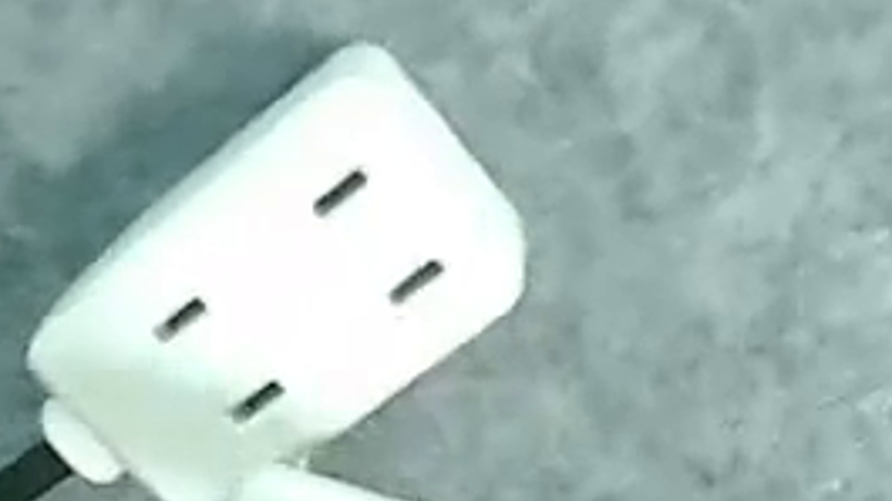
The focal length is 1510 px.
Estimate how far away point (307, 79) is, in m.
0.160
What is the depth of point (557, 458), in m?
0.181
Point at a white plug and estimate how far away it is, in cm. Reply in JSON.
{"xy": [341, 247], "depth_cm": 15.4}
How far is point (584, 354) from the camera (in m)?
0.176
